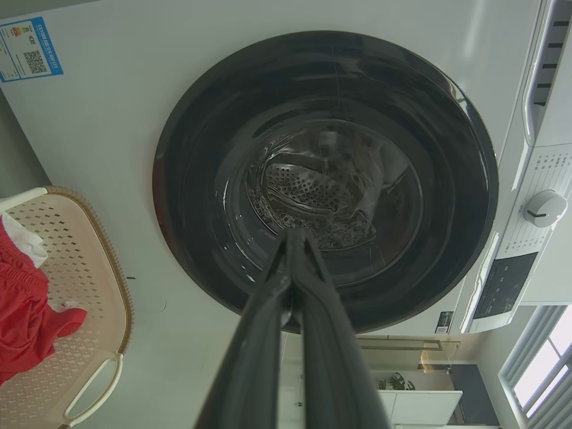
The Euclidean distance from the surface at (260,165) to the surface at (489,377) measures 147.8 in.
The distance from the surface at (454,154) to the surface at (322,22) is 8.6 in.
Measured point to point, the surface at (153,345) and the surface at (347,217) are 26.6 in apart.
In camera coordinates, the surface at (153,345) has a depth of 31.3 in.
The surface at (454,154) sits 13.8 in from the camera.
